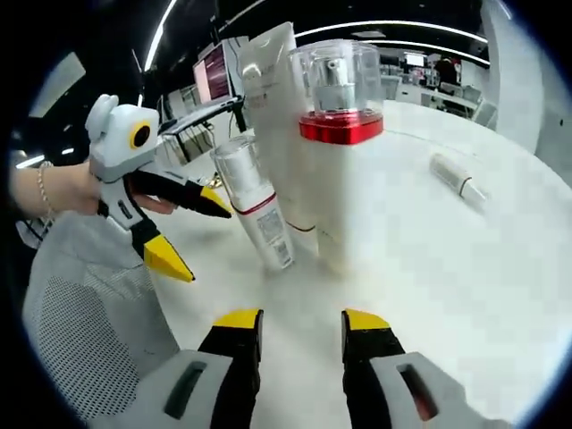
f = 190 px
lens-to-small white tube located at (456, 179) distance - 7.8 inches.
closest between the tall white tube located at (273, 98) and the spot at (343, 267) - The tall white tube located at (273, 98).
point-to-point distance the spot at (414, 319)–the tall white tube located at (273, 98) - 7.5 inches.
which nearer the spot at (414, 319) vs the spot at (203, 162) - The spot at (414, 319).
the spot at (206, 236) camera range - 9.4 inches.
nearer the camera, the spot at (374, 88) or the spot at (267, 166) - The spot at (374, 88).
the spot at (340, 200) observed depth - 3.9 inches.
